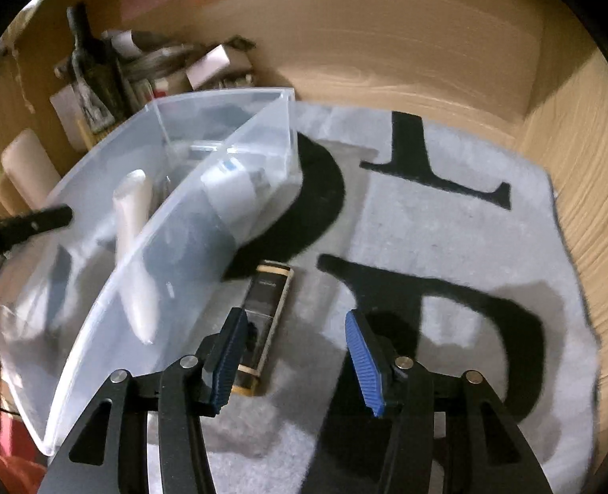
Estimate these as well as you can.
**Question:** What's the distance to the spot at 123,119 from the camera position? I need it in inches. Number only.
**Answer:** 9.6

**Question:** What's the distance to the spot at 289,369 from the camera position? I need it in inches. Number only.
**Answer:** 4.6

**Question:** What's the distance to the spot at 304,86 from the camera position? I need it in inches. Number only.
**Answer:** 12.7

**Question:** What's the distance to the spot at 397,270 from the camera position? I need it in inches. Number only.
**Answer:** 5.9

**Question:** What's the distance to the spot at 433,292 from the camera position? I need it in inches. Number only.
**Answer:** 5.5

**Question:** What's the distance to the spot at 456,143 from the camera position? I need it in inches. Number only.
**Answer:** 9.2

